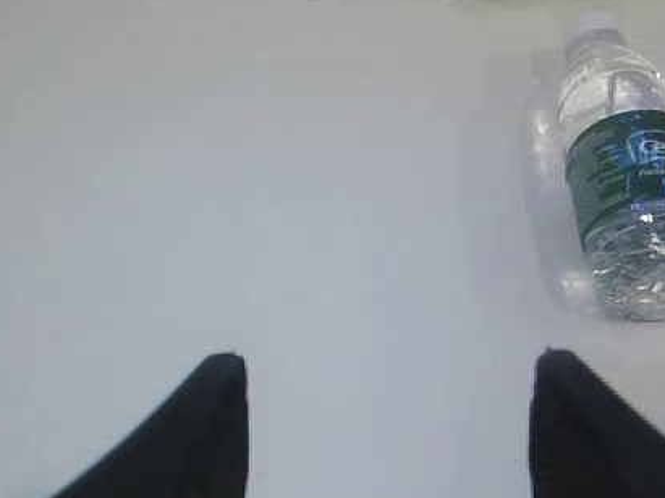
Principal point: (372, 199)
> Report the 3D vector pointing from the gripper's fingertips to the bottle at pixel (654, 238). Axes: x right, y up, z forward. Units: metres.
(0.117, 0.015, 0.218)
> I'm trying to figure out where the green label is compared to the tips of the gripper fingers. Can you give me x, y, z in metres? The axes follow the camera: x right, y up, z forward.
(0.116, 0.051, 0.240)
